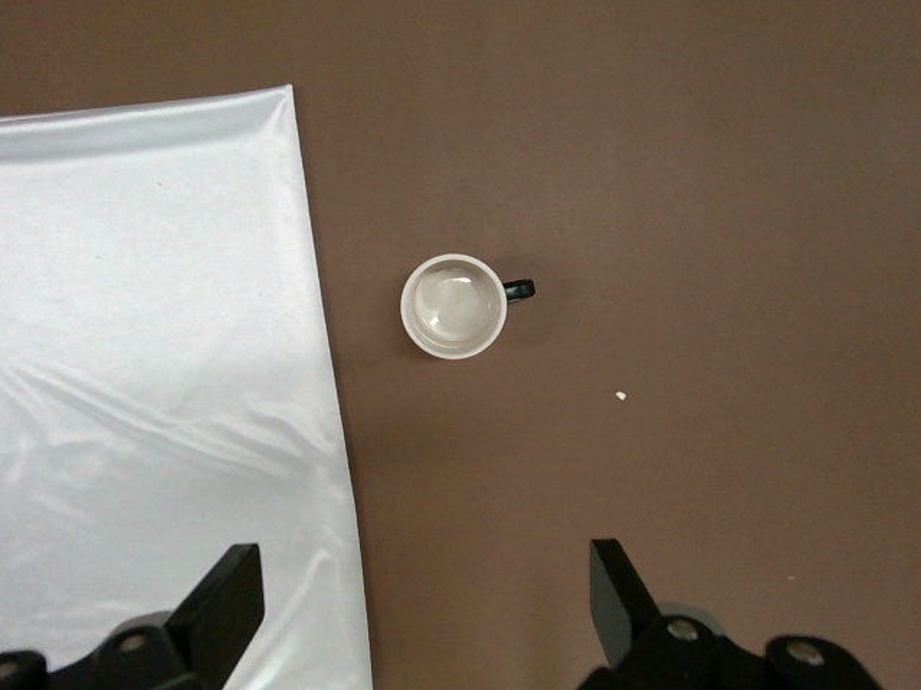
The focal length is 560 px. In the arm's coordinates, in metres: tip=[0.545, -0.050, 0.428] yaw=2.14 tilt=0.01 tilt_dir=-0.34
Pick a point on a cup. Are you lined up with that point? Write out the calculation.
Cup: pixel (455, 301)
Going straight down, the gripper lands at: (454, 353)
Error right in the picture ≈ 0.002 m
Error up in the picture ≈ 0.056 m
Picture right, in the arm's axes = (cos(yaw), sin(yaw)) = (cos(2.14), sin(2.14)) = (-0.539, 0.842)
Picture up, in the arm's axes = (-sin(yaw), cos(yaw)) = (-0.842, -0.539)
Move = error right · picture right + error up · picture up = 0.002 · (-0.539, 0.842) + 0.056 · (-0.842, -0.539) = (-0.048, -0.029) m
Goal = tip + move = (0.545, -0.050) + (-0.048, -0.029) = (0.497, -0.079) m
Distance to move = √((-0.048)² + (-0.029)²) = 0.056 m
Lined up (within 0.02 m)? 0.056 ≥ 0.02, so no
